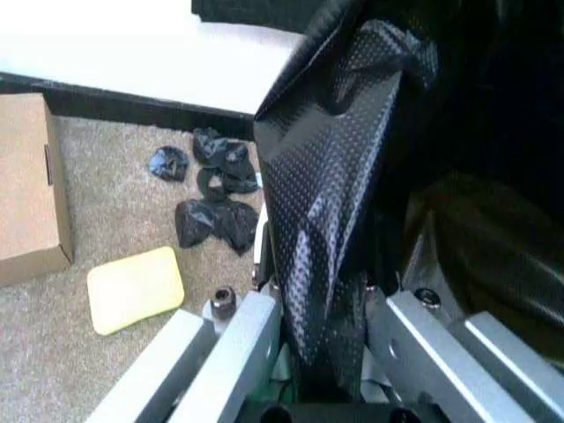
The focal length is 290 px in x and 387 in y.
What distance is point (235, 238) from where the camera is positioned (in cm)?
48.6

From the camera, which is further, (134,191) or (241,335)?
(134,191)

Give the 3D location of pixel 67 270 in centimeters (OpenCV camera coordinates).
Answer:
(-29.2, 5.8, 38.5)

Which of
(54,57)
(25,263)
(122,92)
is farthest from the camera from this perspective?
(122,92)

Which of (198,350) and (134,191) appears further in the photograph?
(134,191)

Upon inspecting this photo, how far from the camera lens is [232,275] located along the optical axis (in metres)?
0.465

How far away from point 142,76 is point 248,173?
21.2 cm

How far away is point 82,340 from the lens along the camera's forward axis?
0.363 meters

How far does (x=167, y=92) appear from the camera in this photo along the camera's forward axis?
1.547ft

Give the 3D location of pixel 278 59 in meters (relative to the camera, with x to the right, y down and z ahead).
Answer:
(-0.003, -0.186, 0.455)

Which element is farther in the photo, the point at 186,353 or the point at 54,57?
the point at 54,57

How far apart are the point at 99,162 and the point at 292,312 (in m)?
0.481

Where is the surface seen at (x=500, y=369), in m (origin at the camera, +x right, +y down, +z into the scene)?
(0.052, 0.028, 0.067)

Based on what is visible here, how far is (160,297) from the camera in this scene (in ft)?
1.284

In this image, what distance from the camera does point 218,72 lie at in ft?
1.508

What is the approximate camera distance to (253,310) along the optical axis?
82 mm

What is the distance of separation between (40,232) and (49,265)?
4.1cm

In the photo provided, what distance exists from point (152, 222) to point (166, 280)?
89mm

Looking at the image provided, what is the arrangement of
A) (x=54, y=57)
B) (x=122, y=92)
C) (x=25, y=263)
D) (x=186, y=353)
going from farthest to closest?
(x=122, y=92) → (x=54, y=57) → (x=25, y=263) → (x=186, y=353)

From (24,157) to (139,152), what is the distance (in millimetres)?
152

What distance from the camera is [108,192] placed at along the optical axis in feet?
1.460

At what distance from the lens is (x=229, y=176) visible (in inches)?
20.81

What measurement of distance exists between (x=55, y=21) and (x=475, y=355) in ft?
1.605
